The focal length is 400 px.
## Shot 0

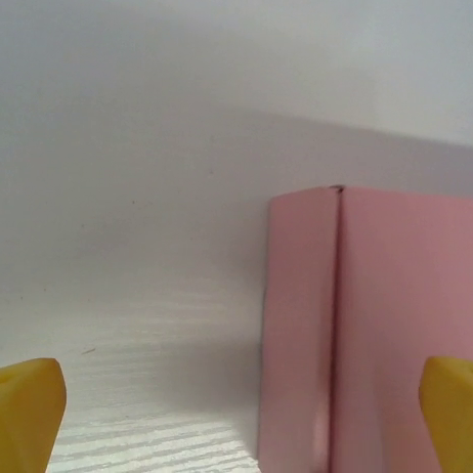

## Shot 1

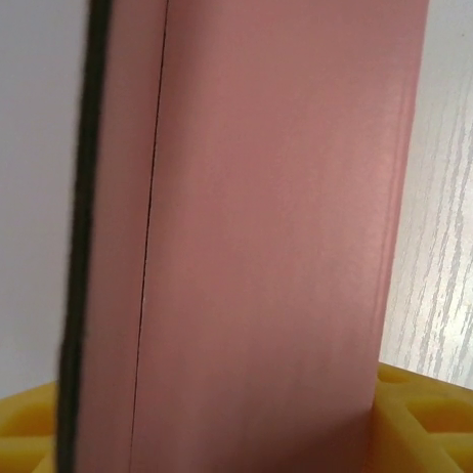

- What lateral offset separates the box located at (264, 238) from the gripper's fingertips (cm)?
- right: 0.2 centimetres
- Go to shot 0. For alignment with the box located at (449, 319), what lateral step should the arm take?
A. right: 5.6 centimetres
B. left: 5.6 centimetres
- A. right: 5.6 centimetres
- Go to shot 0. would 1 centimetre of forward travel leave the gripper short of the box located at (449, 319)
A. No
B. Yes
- B. Yes
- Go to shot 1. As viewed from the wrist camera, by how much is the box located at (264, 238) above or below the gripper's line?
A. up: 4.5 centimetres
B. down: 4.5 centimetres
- A. up: 4.5 centimetres
